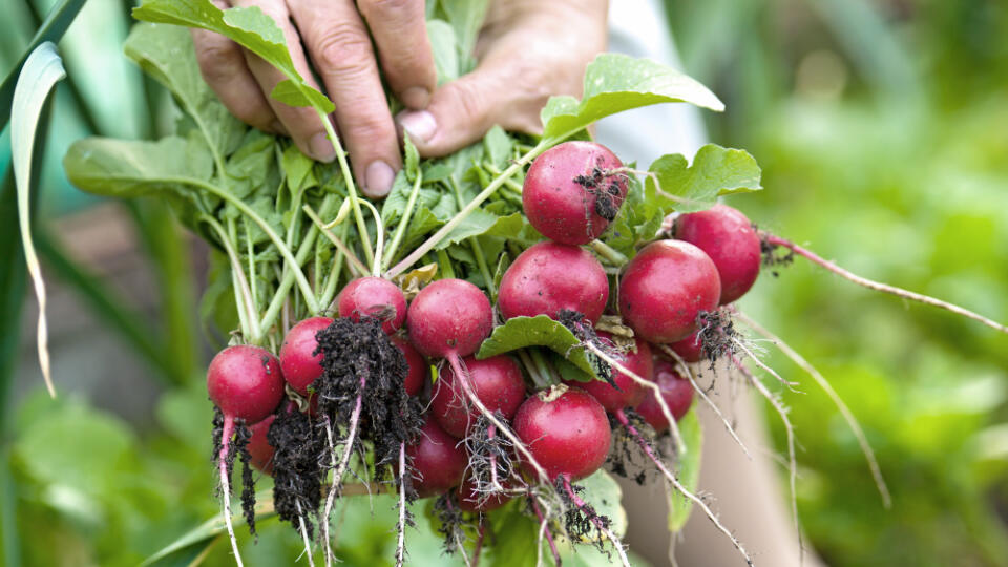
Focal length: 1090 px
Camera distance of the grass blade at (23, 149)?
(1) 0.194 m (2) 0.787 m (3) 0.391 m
3
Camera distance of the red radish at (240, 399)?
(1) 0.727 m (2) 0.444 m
2
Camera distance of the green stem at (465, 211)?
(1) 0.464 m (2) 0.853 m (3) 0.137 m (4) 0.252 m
1
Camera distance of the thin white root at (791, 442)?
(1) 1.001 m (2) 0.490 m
2
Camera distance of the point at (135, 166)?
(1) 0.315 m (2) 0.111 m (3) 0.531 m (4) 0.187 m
3
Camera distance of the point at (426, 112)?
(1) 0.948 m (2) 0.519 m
2
